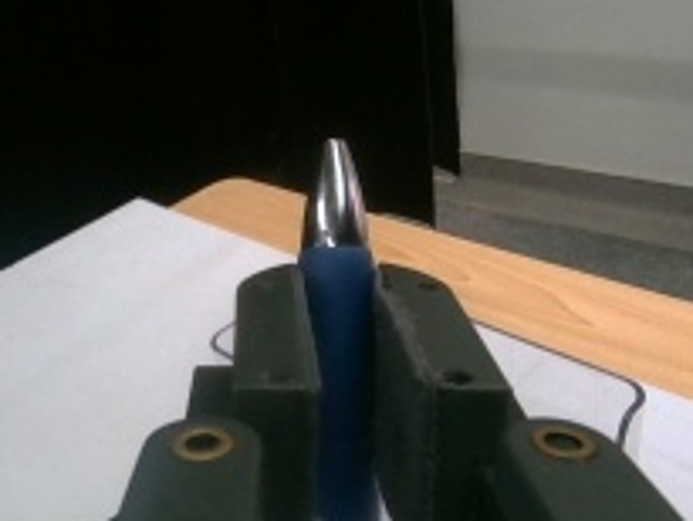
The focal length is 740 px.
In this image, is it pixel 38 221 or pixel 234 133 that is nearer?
pixel 38 221

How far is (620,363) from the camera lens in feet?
1.295

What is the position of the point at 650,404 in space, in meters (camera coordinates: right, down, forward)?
(0.134, 0.064, 0.340)

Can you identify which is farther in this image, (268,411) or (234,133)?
(234,133)

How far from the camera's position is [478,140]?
1.908m

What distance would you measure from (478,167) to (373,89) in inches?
21.24

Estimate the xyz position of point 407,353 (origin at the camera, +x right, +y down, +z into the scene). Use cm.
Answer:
(0.7, 1.1, 8.5)

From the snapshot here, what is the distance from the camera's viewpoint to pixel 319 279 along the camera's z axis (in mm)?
106

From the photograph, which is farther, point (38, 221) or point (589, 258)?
point (589, 258)

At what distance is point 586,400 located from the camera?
22.1cm

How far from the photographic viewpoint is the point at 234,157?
5.079ft

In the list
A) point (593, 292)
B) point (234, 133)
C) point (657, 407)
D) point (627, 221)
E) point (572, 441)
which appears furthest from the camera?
point (627, 221)

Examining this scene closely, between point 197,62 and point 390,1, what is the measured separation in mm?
381

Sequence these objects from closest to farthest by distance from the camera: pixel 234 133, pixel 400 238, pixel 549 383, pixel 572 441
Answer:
pixel 572 441 < pixel 549 383 < pixel 400 238 < pixel 234 133

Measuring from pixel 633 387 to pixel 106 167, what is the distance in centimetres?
124.4

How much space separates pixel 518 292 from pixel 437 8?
52.99 inches

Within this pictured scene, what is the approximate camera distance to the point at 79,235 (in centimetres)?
57.1

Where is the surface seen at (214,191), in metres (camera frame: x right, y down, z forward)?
(-0.119, -0.062, 0.656)

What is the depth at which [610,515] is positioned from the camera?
0.063 metres

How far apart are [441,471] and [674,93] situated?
165.0 centimetres

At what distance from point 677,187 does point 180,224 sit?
4.482 feet

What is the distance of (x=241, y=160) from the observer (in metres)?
1.567

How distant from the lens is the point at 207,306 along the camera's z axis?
46.1 centimetres
